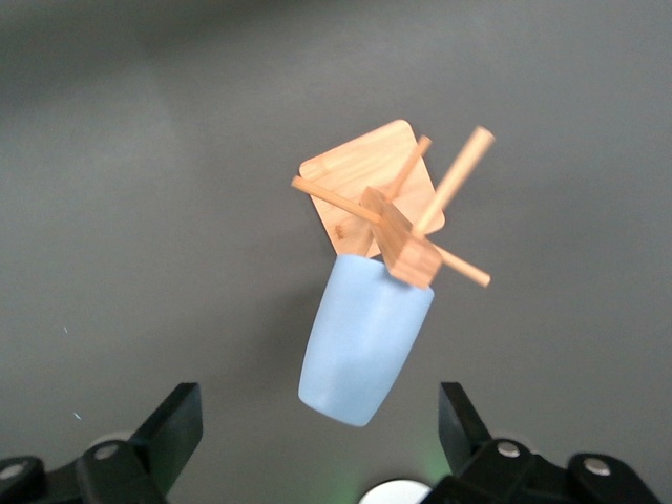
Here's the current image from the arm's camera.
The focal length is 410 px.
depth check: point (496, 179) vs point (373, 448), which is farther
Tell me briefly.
Point (373, 448) sits farther back.

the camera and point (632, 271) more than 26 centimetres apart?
Yes.

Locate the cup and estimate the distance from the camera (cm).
(362, 338), 27 centimetres

